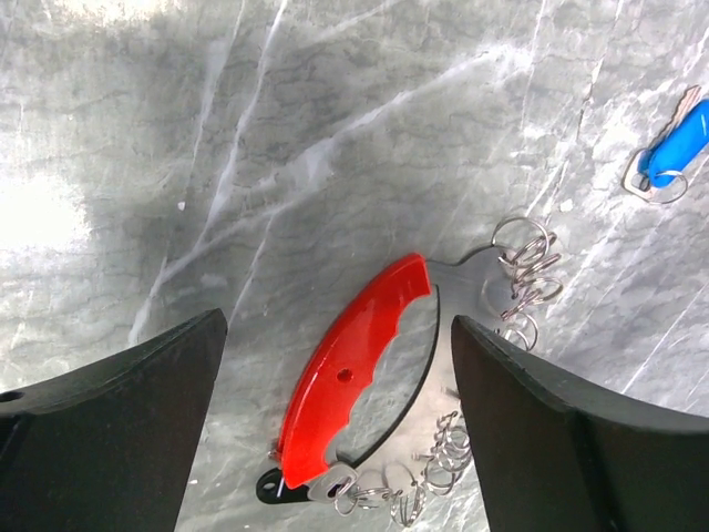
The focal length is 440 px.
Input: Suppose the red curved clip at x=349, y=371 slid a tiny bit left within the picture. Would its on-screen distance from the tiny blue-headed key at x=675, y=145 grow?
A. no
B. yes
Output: B
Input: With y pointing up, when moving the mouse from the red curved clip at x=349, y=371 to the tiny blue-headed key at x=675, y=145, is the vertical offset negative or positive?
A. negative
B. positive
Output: B
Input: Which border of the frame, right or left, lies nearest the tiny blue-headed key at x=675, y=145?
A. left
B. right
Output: B
